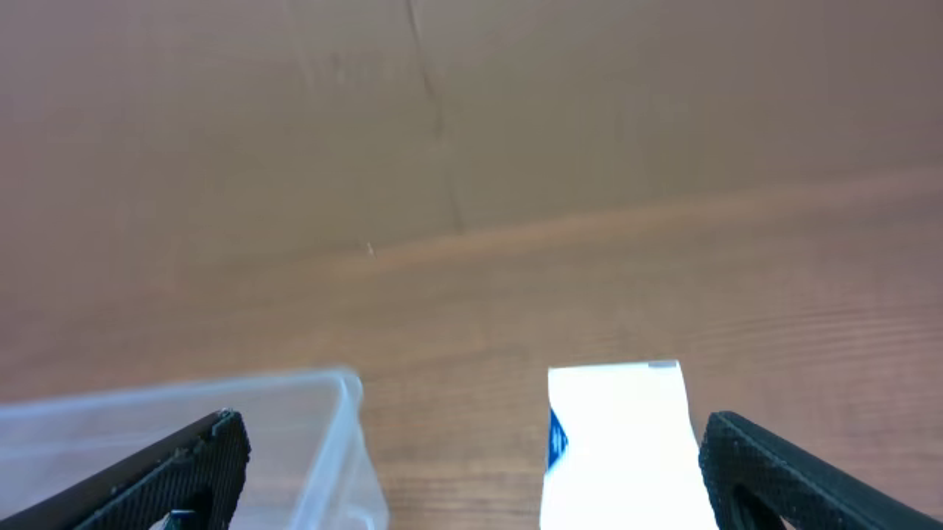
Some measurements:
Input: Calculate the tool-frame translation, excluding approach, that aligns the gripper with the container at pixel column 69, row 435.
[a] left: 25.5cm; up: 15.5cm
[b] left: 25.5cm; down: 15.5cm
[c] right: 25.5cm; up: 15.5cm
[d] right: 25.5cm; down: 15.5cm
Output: b
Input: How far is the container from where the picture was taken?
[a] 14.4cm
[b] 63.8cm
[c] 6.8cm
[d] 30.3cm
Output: d
